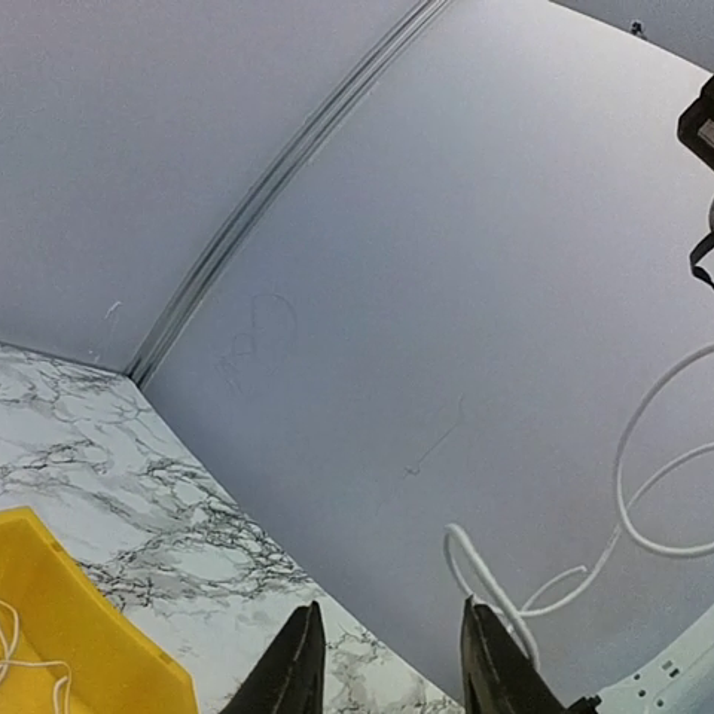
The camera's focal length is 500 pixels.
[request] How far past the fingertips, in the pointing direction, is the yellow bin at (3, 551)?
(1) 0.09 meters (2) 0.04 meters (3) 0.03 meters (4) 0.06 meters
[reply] (1)
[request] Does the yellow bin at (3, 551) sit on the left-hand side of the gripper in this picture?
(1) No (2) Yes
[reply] (2)
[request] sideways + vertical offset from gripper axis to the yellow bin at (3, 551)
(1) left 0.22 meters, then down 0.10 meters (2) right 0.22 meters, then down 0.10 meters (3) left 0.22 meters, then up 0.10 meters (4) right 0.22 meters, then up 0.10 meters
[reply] (1)
